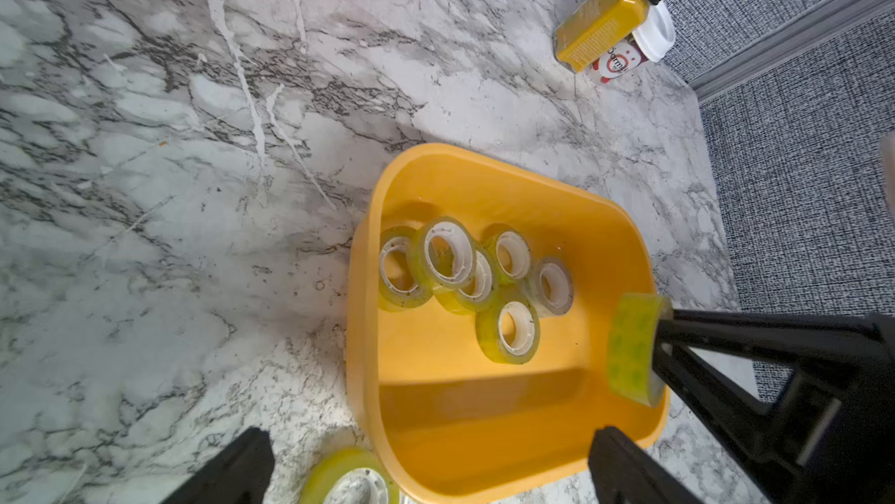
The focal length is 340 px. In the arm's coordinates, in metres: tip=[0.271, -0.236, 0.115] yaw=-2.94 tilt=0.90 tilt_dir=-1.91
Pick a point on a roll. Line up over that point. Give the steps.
Roll: at (402, 297)
Going straight down, the gripper lands at: (369, 419)
Offset right in the picture ≈ 0.038 m
Offset up in the picture ≈ 0.050 m
Picture right, in the arm's axes = (cos(yaw), sin(yaw)) = (cos(-2.94), sin(-2.94)) = (-0.980, -0.200)
Picture up, in the arm's axes = (-sin(yaw), cos(yaw)) = (0.200, -0.980)
Move = offset right × picture right + offset up × picture up = 0.038 × (-0.980, -0.200) + 0.050 × (0.200, -0.980) = (-0.027, -0.057) m
New position = tip + move = (0.271, -0.236) + (-0.027, -0.057) = (0.244, -0.293) m
Distance to move = √((-0.027)² + (-0.057)²) = 0.063 m
Already lined up (within 0.02 m)? 0.063 ≥ 0.02, so no
